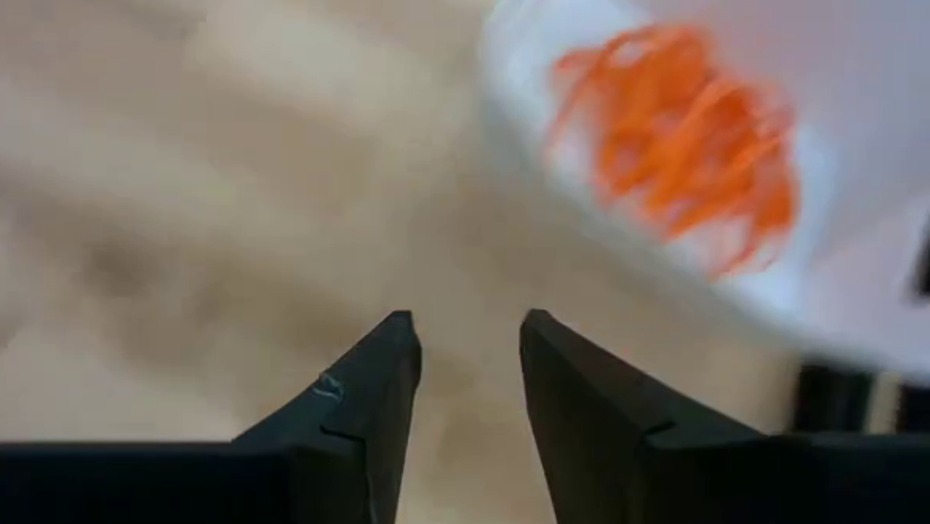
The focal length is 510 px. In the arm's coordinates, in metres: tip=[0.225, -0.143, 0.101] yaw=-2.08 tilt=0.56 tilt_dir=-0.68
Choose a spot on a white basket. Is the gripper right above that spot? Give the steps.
White basket: pixel (818, 32)
Spot straight below the gripper: (426, 342)
Gap right in the image ≈ 0.168 m
Gap up in the image ≈ 0.134 m
Image right, in the arm's axes = (cos(yaw), sin(yaw)) = (cos(-2.08), sin(-2.08)) = (-0.487, -0.873)
Image up, in the arm's axes = (-sin(yaw), cos(yaw)) = (0.873, -0.487)
Move = gap right × image right + gap up × image up = 0.168 × (-0.487, -0.873) + 0.134 × (0.873, -0.487) = (0.035, -0.212) m
Target = tip + move = (0.225, -0.143) + (0.035, -0.212) = (0.260, -0.355) m
Distance to move = √(0.035² + (-0.212)²) = 0.215 m
Lined up (within 0.02 m)? 0.215 ≥ 0.02, so no
